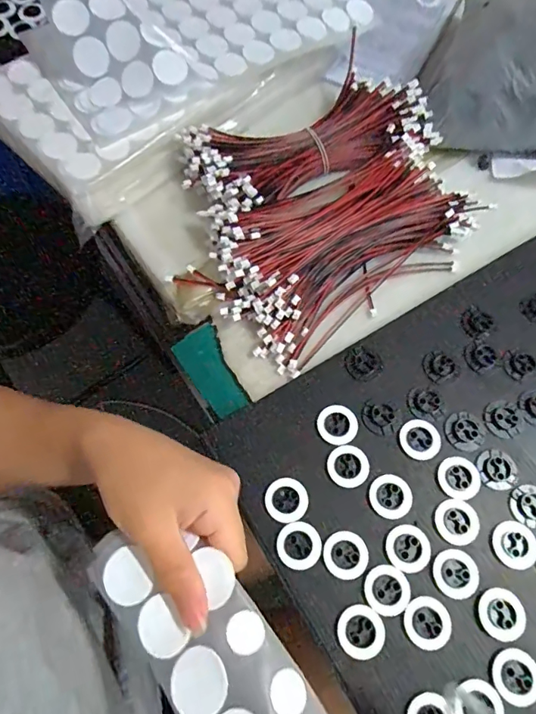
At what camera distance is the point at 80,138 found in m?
0.391

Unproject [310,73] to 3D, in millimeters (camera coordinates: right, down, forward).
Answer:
(43, -287, 456)

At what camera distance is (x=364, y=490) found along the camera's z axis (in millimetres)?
309

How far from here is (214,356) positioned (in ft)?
1.181

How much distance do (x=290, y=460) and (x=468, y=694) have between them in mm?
170

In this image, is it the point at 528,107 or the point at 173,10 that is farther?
the point at 173,10

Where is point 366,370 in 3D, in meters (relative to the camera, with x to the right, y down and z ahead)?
(0.074, 0.010, 0.343)

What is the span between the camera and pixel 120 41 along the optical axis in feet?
1.265

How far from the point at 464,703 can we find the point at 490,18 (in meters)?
0.524

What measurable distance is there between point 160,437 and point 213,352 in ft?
0.353

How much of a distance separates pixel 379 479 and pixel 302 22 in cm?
42.3

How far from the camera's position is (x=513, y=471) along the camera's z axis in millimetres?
315

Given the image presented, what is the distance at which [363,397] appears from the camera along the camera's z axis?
0.335 metres

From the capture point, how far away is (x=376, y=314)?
0.368 meters

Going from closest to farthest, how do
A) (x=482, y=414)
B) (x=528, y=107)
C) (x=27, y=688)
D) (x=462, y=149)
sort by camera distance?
(x=27, y=688) < (x=482, y=414) < (x=528, y=107) < (x=462, y=149)

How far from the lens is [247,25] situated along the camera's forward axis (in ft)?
1.418

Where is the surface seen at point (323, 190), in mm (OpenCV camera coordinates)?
(49, -147, 397)

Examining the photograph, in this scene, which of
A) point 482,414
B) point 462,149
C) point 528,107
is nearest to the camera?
point 482,414

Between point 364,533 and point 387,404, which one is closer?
point 364,533

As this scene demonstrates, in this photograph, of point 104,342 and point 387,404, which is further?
point 104,342

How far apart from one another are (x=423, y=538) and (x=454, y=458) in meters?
0.059

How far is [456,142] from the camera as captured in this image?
0.421m

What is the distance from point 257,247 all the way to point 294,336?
0.257 ft
